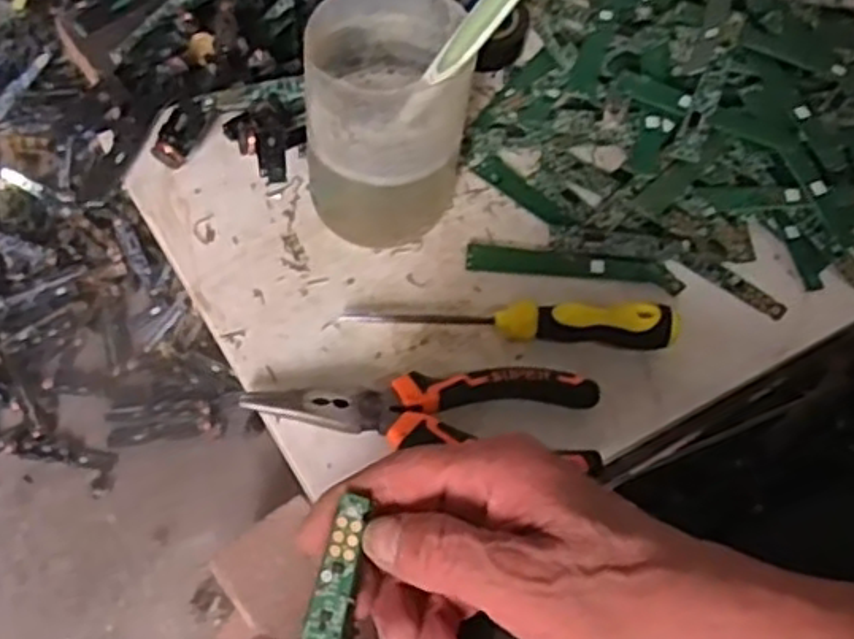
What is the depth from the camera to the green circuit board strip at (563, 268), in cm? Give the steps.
Opposite edges: (465, 254), (677, 279)
True span across the line of sight ≈ 11.1 cm
Span in the image = sqrt((677 - 465)^2 + (279 - 254)^2) = 213 px
Focal length ≈ 900 px
Depth = focal length * true span / span in the image = 900 * 11.1 / 213 = 46.9 cm
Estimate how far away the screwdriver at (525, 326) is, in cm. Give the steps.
Opposite edges: (335, 322), (676, 322)
True span across the line of sight ≈ 16.2 cm
Span in the image = 676 - 335 = 341 px
Depth = focal length * true span / span in the image = 900 * 16.2 / 341 = 42.8 cm
